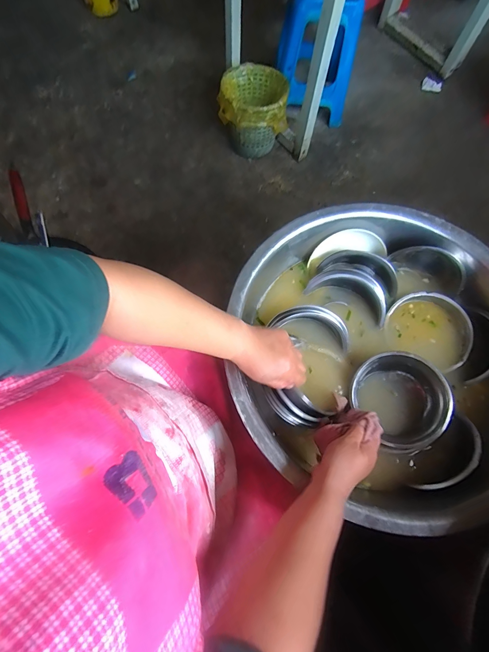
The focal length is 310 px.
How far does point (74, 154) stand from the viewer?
1.386 m

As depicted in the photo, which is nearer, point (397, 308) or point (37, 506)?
point (37, 506)

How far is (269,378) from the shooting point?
0.458 meters

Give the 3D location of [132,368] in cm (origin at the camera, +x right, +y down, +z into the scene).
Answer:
(-19.0, 7.2, 52.5)

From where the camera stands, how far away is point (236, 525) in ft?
1.526

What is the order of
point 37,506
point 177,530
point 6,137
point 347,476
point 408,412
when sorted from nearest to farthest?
1. point 37,506
2. point 177,530
3. point 347,476
4. point 408,412
5. point 6,137

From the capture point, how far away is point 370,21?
6.246 feet

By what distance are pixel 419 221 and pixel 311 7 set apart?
1.282 m

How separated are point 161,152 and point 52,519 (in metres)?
1.663

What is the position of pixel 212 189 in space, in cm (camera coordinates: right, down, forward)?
(-15.2, -64.8, 146.7)

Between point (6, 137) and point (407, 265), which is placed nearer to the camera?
point (407, 265)

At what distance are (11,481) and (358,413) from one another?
464 millimetres

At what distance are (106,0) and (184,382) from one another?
2.650 meters

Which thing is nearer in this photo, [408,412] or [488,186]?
[408,412]

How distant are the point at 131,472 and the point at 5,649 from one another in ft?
0.347

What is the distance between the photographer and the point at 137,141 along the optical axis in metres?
1.472

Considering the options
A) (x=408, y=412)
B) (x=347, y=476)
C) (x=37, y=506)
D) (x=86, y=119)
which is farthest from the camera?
(x=86, y=119)

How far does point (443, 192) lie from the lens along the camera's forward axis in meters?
1.425

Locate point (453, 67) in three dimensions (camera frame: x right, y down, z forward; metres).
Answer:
(1.210, -1.495, 1.791)

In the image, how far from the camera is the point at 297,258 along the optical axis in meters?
0.670

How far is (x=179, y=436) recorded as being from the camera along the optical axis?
0.405 metres

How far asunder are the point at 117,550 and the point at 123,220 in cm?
136.8

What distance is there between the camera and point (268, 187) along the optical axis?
4.844 ft
